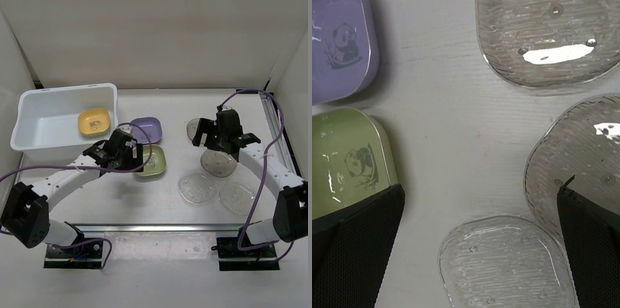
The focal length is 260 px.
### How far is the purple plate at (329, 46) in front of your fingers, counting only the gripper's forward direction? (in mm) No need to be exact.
231 millimetres more.

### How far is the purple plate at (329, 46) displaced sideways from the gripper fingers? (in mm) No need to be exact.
198 millimetres to the left or so.

